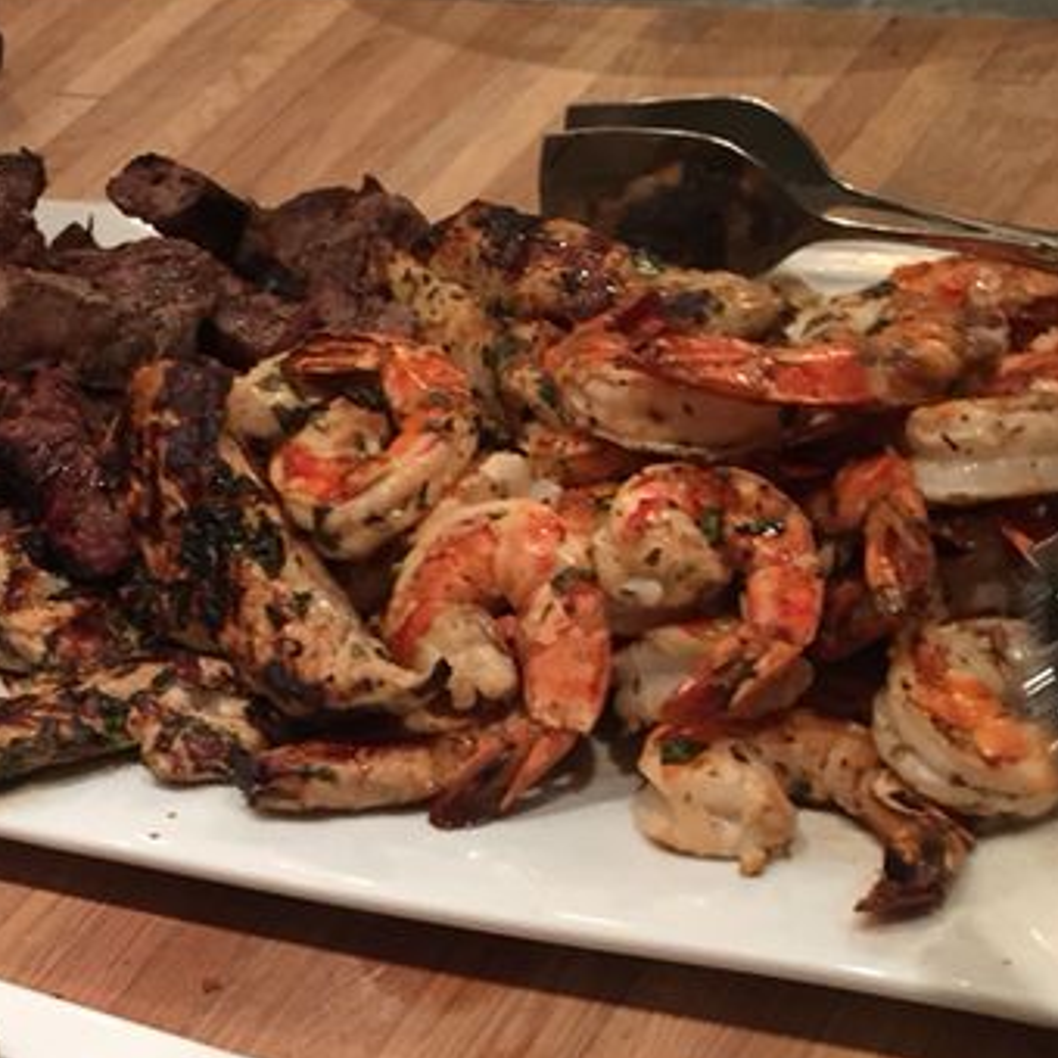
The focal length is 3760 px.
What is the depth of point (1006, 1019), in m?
0.731
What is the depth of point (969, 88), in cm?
103.8
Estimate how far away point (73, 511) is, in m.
0.885
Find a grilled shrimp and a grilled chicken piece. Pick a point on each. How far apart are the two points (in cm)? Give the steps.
Grilled shrimp: at (508, 623), depth ≈ 80.9 cm
Grilled chicken piece: at (244, 561), depth ≈ 83.2 cm
Difference across the image ≈ 5.8 cm
Depth difference = 83.2 - 80.9 = 2.3 cm
Straight-line distance = sqrt(difference across the image^2 + depth difference^2) = sqrt(5.8^2 + 2.3^2) = 6.2 cm
